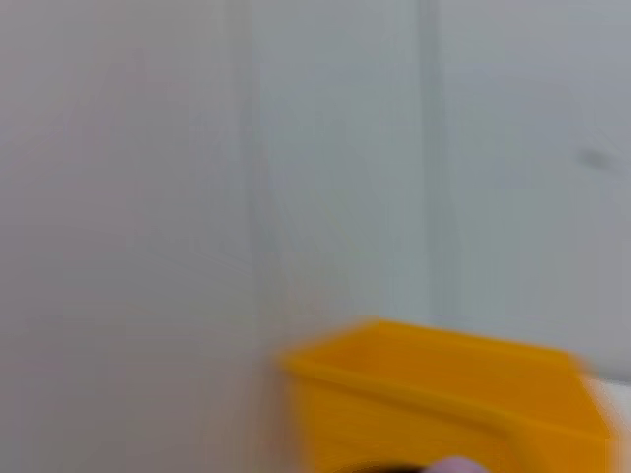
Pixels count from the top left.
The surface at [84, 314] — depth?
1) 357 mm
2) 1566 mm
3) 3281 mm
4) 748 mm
1
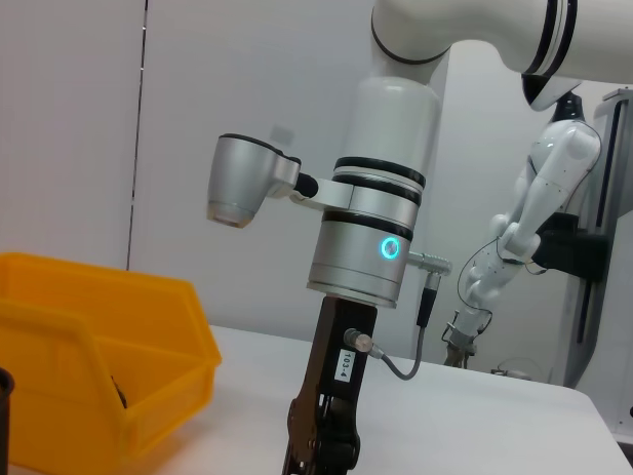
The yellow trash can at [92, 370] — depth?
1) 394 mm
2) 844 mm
1
